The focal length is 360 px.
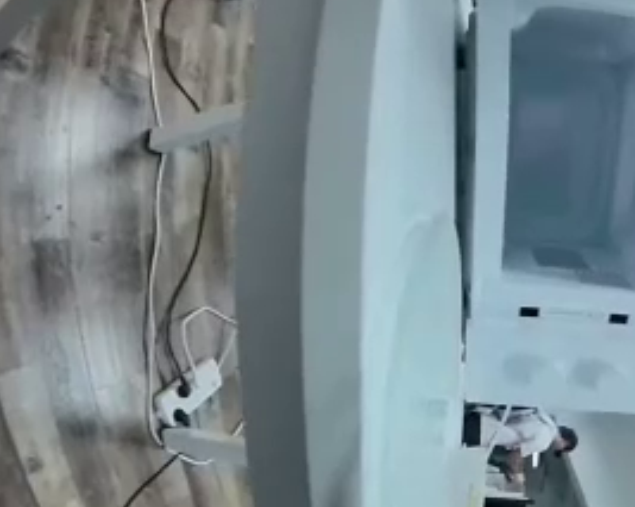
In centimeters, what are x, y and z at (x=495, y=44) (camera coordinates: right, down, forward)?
(13.8, -19.6, 29.3)

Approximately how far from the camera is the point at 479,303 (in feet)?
1.152

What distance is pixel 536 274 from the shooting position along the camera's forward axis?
350 millimetres

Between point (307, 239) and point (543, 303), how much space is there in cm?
30.7

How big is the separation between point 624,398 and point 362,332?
359mm

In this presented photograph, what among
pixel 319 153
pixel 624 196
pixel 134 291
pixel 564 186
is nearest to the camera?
pixel 319 153

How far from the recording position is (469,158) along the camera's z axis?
1.096 ft

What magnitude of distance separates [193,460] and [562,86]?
3.787ft

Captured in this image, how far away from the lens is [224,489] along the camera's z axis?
976mm

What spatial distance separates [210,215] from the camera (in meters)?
1.094

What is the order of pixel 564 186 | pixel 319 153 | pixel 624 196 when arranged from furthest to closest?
1. pixel 564 186
2. pixel 624 196
3. pixel 319 153

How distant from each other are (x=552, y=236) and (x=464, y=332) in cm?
29.4

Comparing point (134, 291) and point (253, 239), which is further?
point (134, 291)

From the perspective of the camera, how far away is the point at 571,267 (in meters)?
0.364

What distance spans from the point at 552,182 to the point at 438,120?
0.381m

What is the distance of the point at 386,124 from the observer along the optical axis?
13.2 centimetres

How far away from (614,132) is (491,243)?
330mm

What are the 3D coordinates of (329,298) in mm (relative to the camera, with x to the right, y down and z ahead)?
(4, 14, 119)

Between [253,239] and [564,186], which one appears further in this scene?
[564,186]

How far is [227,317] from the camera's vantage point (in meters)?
1.106

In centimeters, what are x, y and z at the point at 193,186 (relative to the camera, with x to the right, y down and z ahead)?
(-33.3, -18.4, 105.2)

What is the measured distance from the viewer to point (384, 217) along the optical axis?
0.464ft

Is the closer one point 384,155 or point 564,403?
point 384,155
